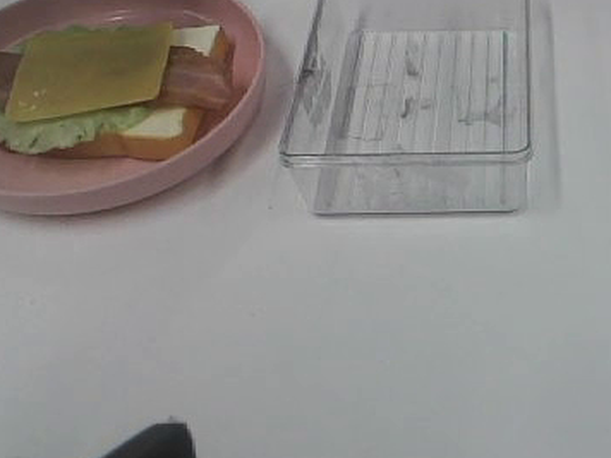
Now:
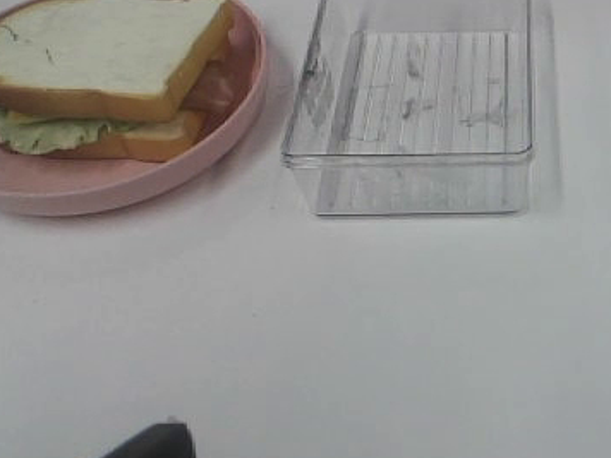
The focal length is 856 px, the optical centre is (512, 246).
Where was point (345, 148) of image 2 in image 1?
[343, 147]
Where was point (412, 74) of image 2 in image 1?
[411, 73]
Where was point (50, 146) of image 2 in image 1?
[48, 145]
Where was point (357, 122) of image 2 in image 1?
[356, 121]
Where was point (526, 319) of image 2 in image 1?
[524, 319]
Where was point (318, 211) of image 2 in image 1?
[316, 211]
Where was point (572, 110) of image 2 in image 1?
[571, 109]
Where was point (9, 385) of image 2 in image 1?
[6, 384]
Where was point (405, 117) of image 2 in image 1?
[404, 116]
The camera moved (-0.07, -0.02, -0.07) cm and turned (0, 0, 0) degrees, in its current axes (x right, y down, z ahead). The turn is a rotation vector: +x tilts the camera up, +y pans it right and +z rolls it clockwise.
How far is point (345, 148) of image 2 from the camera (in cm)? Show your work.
Same point in image 1: (343, 147)
Lens distortion: small
With the camera's turn undone = (343, 147) rotated by (0, 0, 0) degrees = (343, 147)
Parallax in x = 343 - 345 = -2 px, too small to triangulate
Depth ≈ 51.3 cm
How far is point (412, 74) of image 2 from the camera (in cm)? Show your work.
Same point in image 1: (411, 73)
Lens distortion: small
With the camera's turn undone = (411, 73) rotated by (0, 0, 0) degrees = (411, 73)
Parallax in x = 411 - 412 = -1 px, too small to triangulate
Depth ≈ 55.6 cm
